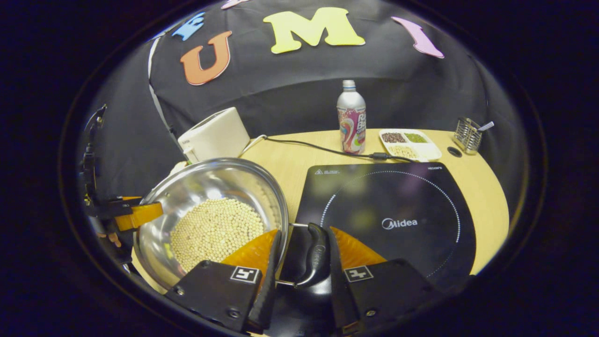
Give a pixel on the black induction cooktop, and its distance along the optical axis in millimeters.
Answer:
(398, 211), 161 millimeters

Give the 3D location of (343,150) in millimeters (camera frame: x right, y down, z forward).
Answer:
(107, -63, 366)

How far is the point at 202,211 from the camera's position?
22.2cm

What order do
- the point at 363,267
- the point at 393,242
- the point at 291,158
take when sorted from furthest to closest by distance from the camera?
the point at 291,158, the point at 393,242, the point at 363,267

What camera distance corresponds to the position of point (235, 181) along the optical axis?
229mm

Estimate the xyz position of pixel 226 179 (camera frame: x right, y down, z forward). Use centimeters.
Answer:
(-12.7, 1.5, 23.2)

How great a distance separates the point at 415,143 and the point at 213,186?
48.3cm

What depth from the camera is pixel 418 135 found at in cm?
33.6

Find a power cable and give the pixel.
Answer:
[332, 151]

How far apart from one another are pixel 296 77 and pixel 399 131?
425 millimetres

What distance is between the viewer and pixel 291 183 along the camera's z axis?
31.7cm

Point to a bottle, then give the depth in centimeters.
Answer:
(352, 117), 28.5 centimeters

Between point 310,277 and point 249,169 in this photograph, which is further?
point 249,169

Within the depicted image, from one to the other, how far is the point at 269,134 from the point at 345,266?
0.67 m

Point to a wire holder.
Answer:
(467, 135)

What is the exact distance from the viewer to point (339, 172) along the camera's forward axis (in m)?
0.25

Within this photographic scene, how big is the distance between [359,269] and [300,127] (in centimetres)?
62.0

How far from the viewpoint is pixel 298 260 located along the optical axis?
13.5 centimetres

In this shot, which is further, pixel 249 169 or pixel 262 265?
pixel 249 169

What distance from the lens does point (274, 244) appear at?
0.10m

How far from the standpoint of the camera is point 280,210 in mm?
151
